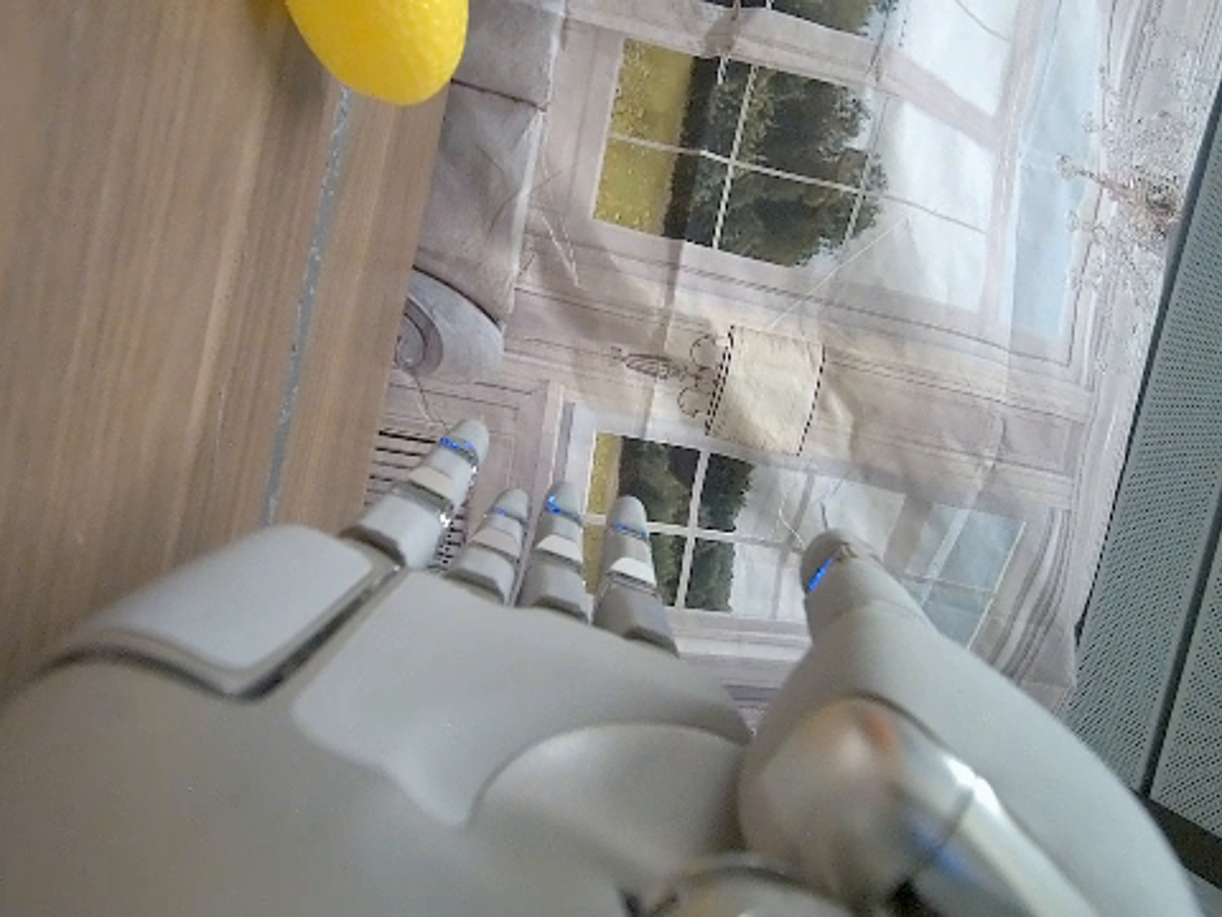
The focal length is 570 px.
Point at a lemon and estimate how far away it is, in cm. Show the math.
Location: (385, 42)
Edges: (314, 52), (459, 52)
Size in the image = 459 - 314 = 145 px
True size ~ 4.6 cm
Depth = focal length * true size / size in the image = 570 * 4.6 / 145 = 18.1 cm
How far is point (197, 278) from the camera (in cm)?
17.1
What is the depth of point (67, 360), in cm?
12.7
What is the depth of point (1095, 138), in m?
0.612
